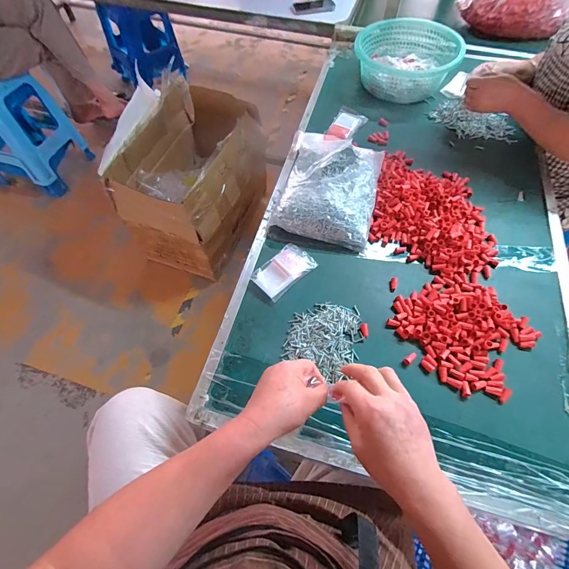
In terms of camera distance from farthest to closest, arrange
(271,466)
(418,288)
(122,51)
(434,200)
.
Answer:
(122,51) > (271,466) > (434,200) > (418,288)

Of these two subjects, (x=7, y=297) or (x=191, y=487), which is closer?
(x=191, y=487)

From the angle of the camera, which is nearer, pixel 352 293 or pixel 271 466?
pixel 352 293

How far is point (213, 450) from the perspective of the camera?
31.8 cm

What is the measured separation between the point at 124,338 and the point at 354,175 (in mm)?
1133

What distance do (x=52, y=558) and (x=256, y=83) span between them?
7.777 feet

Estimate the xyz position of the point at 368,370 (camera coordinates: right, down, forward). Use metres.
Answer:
(0.098, 0.099, 0.370)

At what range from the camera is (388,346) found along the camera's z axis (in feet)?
1.786

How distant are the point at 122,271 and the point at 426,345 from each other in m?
1.309

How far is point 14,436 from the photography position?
1.165 m

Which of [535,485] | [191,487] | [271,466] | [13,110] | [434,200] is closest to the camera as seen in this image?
[191,487]

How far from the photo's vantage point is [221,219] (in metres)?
1.243

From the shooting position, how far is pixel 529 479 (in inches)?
17.68

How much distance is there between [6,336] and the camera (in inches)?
53.32

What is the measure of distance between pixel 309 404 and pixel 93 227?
143.2 cm

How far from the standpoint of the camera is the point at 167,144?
4.730ft

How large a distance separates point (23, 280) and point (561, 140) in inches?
75.27

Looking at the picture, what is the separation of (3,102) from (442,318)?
1903 mm

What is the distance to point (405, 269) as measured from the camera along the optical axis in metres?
0.626

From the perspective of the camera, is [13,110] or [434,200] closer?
[434,200]

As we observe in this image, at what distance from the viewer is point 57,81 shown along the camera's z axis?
160.1cm

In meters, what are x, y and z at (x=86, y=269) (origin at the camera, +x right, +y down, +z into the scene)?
(-0.903, -0.068, 1.461)

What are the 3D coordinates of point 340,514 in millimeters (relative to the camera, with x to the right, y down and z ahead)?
(80, 331, 460)
